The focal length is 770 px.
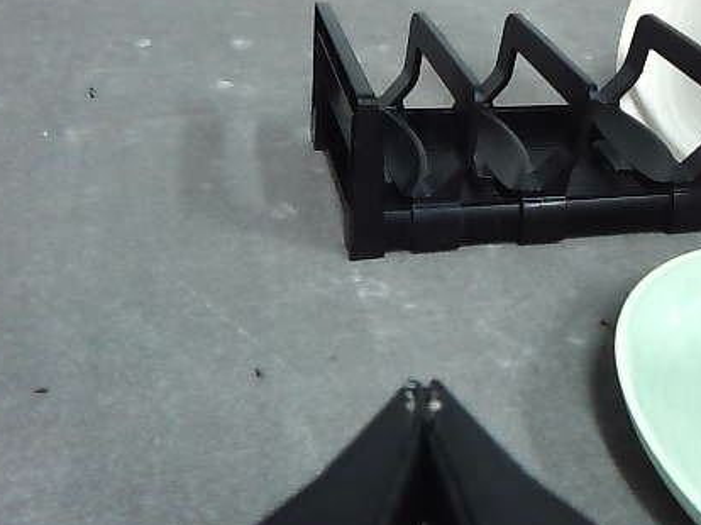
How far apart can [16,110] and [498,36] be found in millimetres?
354

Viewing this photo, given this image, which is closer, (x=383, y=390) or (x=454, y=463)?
(x=454, y=463)

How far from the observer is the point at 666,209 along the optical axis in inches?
14.79

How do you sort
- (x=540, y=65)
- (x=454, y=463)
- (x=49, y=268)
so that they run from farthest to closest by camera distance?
(x=540, y=65)
(x=49, y=268)
(x=454, y=463)

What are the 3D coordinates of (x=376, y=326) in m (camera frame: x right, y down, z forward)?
(0.011, 0.026, 0.317)

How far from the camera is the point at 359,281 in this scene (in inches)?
13.37

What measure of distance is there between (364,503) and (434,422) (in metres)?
0.025

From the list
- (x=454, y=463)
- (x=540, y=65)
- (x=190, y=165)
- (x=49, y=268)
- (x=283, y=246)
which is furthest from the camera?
(x=190, y=165)

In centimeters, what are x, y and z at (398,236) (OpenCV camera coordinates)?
(2.2, -1.2, 35.4)

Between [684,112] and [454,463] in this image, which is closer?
[454,463]

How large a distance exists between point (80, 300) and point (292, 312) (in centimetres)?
8.4

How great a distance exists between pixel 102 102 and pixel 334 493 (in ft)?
1.362

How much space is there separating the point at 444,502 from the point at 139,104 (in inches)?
16.15

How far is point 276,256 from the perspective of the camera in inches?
13.85

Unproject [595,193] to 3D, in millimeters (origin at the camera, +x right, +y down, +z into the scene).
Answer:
(120, -34, 368)

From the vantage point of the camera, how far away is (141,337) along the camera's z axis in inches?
12.01

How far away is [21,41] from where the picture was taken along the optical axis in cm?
52.7

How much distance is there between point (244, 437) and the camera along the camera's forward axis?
0.268 metres

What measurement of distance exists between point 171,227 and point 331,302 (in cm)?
8.9

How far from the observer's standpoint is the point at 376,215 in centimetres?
34.3

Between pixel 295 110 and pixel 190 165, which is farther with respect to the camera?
pixel 295 110

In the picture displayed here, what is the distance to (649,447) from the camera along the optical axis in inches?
9.27

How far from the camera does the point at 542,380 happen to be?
0.969 ft
